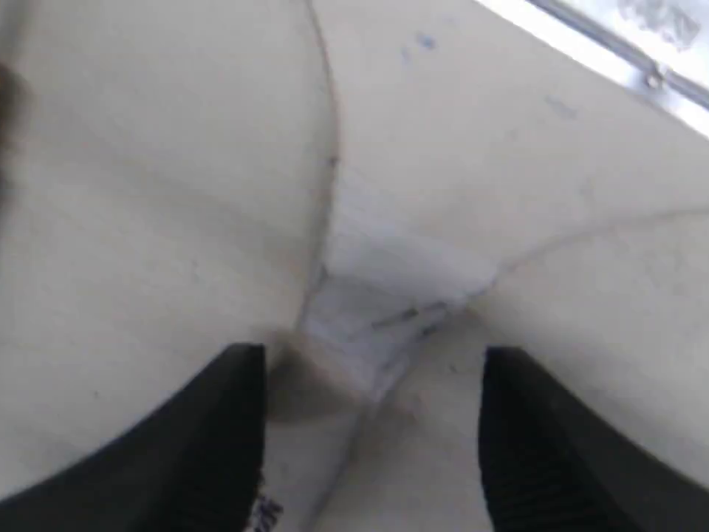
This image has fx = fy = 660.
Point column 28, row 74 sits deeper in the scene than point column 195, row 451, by 5 cm.
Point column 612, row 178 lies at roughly 12 cm from the camera.
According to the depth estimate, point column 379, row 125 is 12 cm from the camera.
